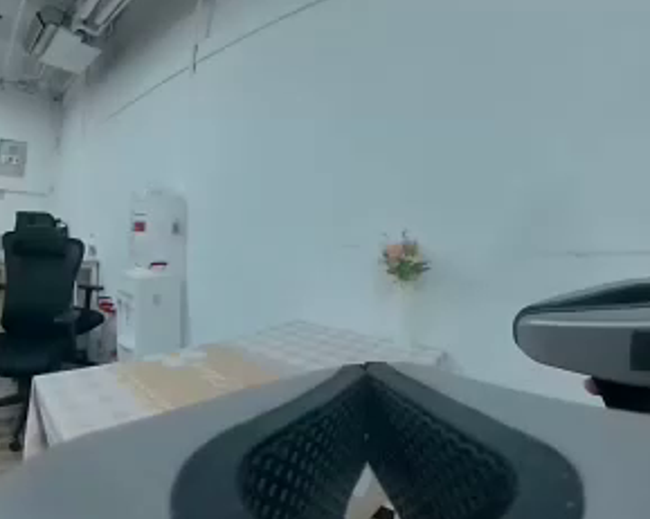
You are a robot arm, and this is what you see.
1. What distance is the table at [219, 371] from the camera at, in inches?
33.1 inches
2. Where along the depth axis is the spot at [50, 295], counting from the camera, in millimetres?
1702 millimetres
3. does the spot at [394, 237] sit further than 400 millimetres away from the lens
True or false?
True
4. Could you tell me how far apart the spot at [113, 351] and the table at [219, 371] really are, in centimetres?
178.5 centimetres
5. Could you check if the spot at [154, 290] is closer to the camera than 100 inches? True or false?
True
